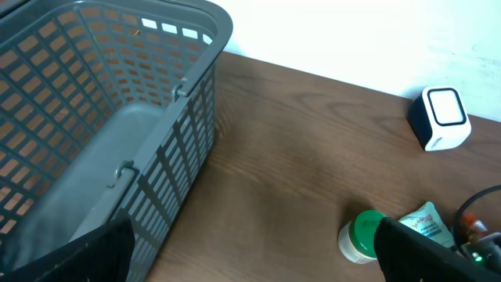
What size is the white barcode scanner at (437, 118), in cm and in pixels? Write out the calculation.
Actual size ≈ 14.1 cm
Endpoints: (426, 87), (449, 148)
Apparent size = √((449 - 426)² + (148 - 87)²) = 65 px
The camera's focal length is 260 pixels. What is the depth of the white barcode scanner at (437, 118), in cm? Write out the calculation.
Distance from the camera = focal length · actual size / apparent size = 260 · 14.1 / 65 = 56.4 cm
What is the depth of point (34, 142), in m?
0.399
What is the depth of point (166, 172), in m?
0.306
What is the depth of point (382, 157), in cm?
54.4
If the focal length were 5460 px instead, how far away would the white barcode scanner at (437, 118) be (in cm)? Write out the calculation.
Distance from the camera = focal length · actual size / apparent size = 5460 · 14.1 / 65 = 1184.4 cm
